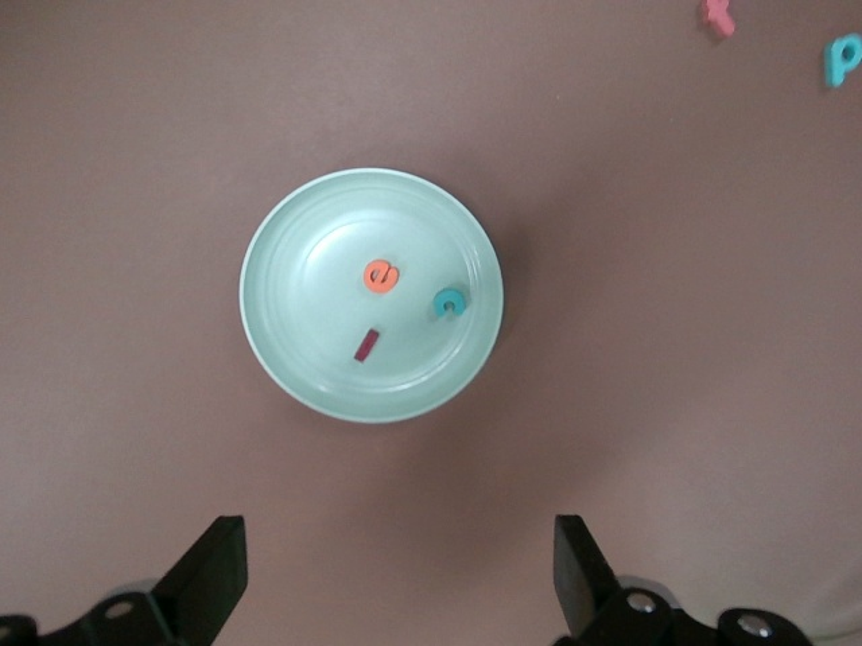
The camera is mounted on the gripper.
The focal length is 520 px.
Input: The green plate near (303, 370) sits on which side of the fingers, left or right?
Output: left
Input: how far ahead along the gripper direction is the green plate near (303, 370)
Answer in inches. Number only.
Output: 10.0
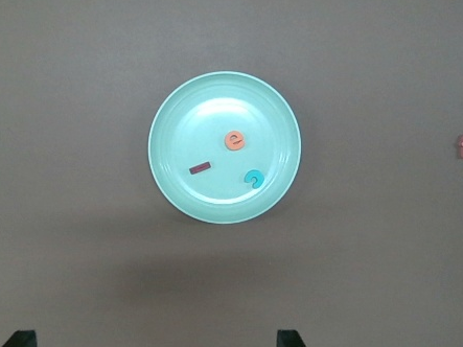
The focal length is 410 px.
Input: The green plate near (189, 128) sits on which side of the fingers, left or right?
Output: right
Input: how far ahead along the gripper direction is the green plate near (189, 128)
Answer in inches. Number only.
Output: 15.2
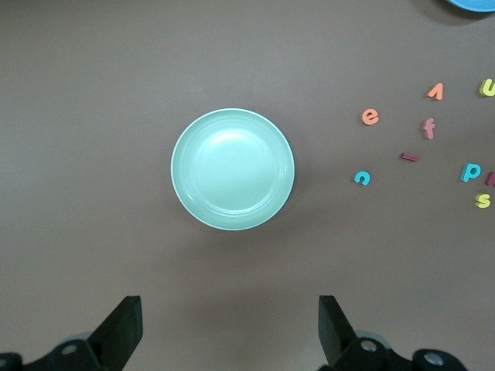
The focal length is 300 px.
Input: how far ahead along the gripper direction is the empty green plate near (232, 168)
Answer in inches. Number only.
Output: 13.4
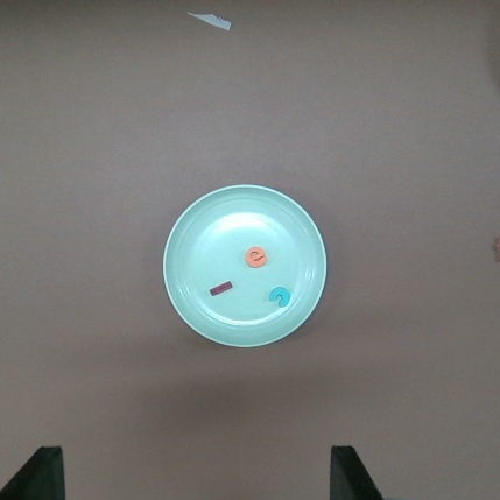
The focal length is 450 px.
Input: how far ahead along the gripper direction is the green plate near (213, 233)
Answer in inches. Number only.
Output: 16.1
